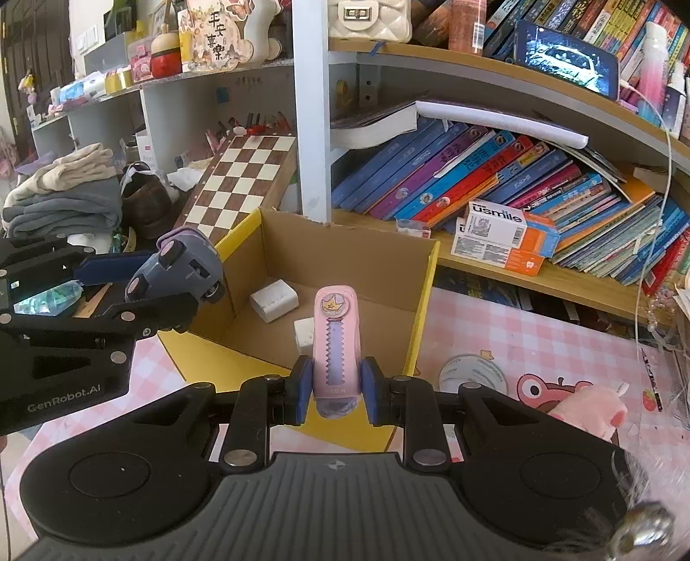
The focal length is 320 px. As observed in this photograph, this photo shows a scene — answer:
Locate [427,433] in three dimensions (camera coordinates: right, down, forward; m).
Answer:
(0.021, 0.033, 0.065)

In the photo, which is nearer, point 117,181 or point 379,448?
point 379,448

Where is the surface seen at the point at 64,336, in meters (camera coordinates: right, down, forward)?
(-0.111, 0.020, 0.096)

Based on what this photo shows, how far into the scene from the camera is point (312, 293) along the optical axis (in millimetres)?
454

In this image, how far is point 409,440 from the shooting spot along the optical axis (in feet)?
0.205

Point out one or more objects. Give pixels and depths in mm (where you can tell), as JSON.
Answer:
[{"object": "pink clip-like case", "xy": [335, 341], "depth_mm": 151}, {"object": "chessboard", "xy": [239, 181], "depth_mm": 471}, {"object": "box", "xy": [425, 298], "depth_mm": 280}, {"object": "pink plush pig", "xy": [587, 408], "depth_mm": 238}, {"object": "tape roll", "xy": [472, 376]}]

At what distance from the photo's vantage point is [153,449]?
0.053m

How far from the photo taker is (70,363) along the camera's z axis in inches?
3.49

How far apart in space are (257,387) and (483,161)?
0.451m

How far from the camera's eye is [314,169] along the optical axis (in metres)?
0.420

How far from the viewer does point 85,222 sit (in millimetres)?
377

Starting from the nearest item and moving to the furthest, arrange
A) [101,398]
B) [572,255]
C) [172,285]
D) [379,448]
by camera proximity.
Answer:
[101,398]
[172,285]
[379,448]
[572,255]

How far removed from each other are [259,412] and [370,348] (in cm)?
31.9

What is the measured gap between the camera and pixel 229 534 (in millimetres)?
36

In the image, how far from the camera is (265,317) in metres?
0.407

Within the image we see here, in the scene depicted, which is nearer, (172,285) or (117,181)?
(172,285)

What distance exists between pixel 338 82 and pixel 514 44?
11.62 inches

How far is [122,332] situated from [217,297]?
6.9cm
